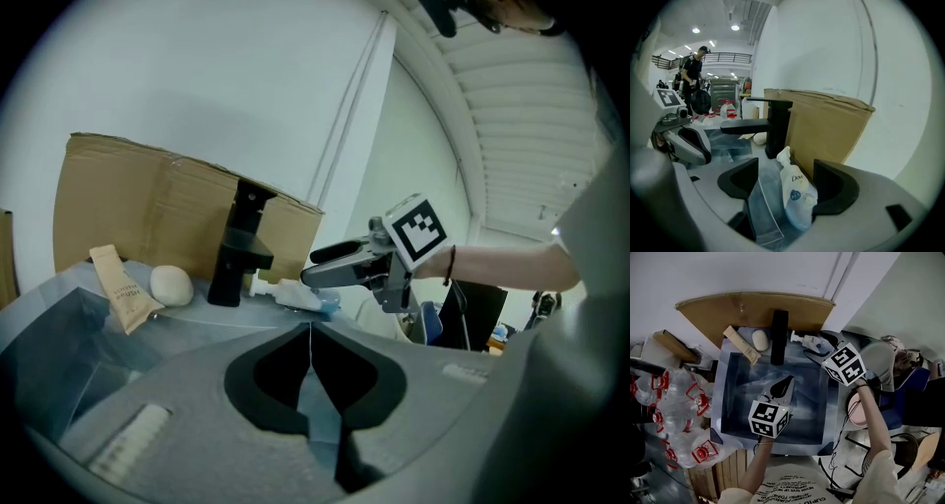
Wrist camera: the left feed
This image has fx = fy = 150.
1. What's the straight distance from the bottle seen at (294, 293) over to point (340, 337)?
0.171 meters
2. What's the z-distance of point (242, 124) from the camera?
0.233 meters
3. Is point (254, 349) more in the foreground than the bottle seen at (294, 293)?
Yes
4. Camera-wise, point (214, 243) or point (340, 337), which is closer?
Point (340, 337)
